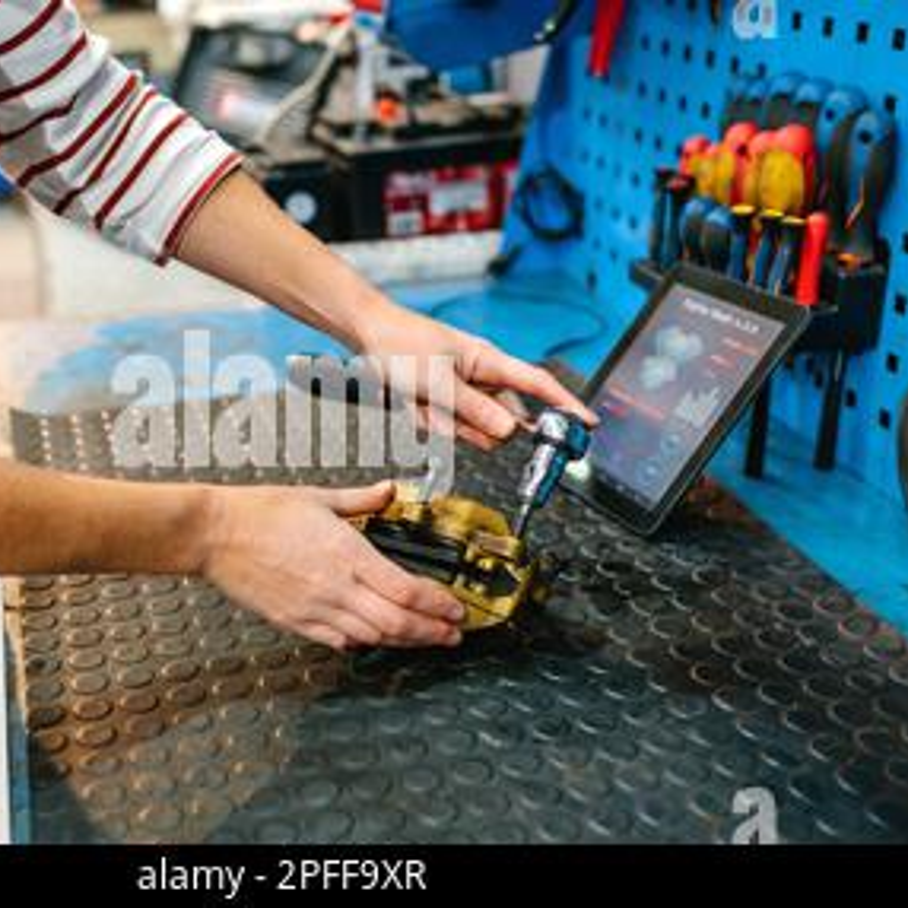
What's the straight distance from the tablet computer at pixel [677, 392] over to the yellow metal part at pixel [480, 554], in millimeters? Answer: approx 252 mm
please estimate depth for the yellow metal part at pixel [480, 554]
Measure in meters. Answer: The camera is 1.373 m from the yellow metal part at pixel [480, 554].
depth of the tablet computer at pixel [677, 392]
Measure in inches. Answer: Looks like 60.4 in.
